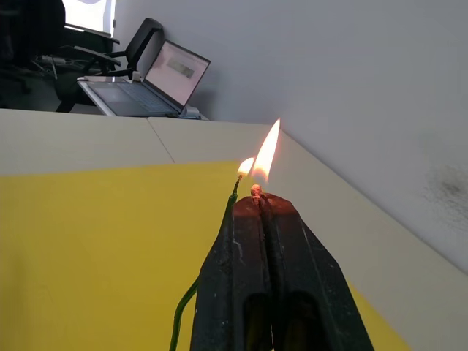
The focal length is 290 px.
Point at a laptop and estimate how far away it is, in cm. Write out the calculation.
Location: (168, 85)
Endpoints: (111, 110), (206, 59)
Apparent size = sqrt((206 - 111)^2 + (110 - 59)^2) = 108 px
True size ≈ 38.2 cm
Depth = focal length * true size / apparent size = 290 * 38.2 / 108 = 102.6 cm
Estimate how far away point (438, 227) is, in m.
0.51
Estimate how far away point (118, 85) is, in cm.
110.2
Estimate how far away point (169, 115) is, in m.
1.00
